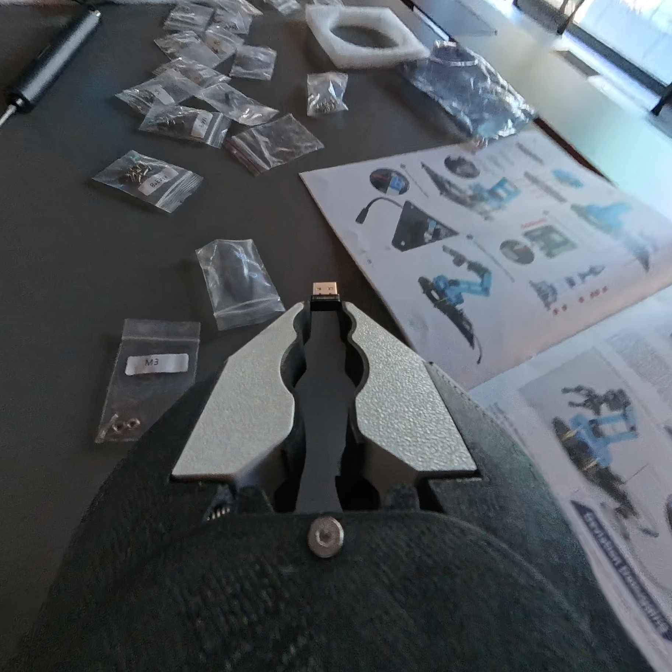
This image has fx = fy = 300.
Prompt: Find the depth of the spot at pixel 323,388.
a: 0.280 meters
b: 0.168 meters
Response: b

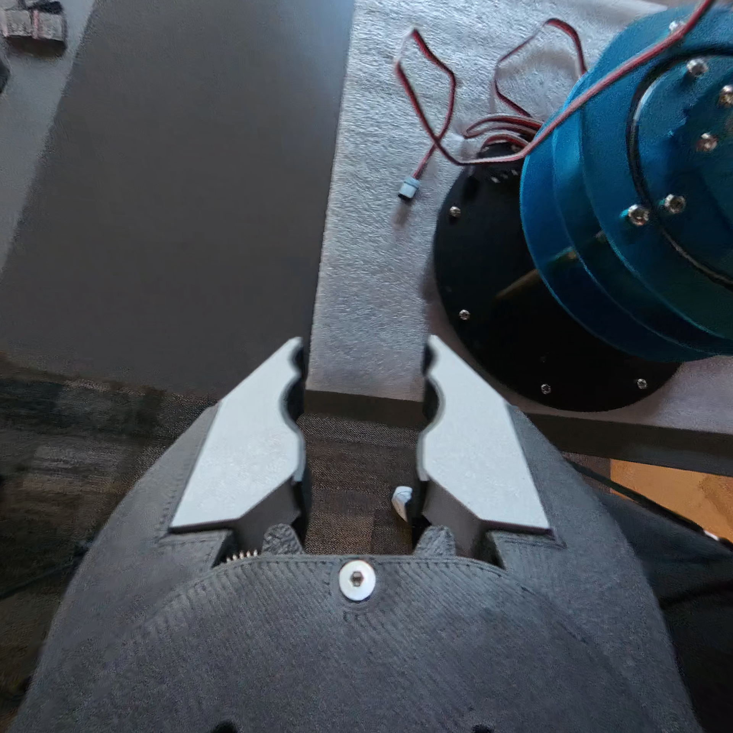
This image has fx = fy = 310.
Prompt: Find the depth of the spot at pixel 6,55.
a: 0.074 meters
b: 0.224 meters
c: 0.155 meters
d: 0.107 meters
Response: c

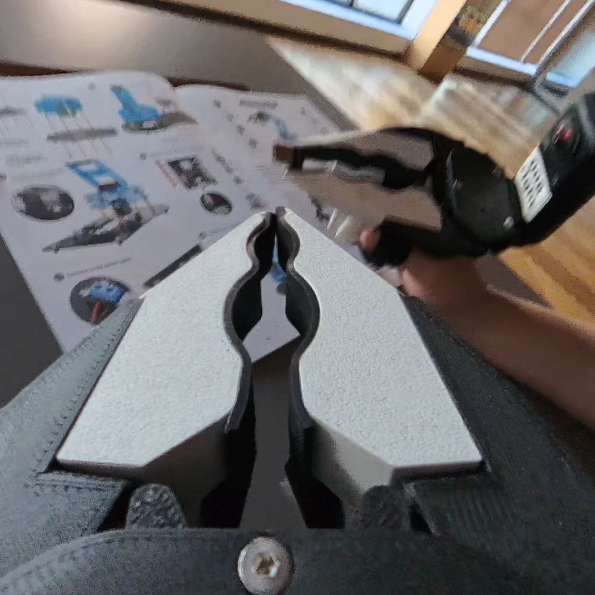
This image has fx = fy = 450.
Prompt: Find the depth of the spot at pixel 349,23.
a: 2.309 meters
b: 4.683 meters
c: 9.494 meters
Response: b

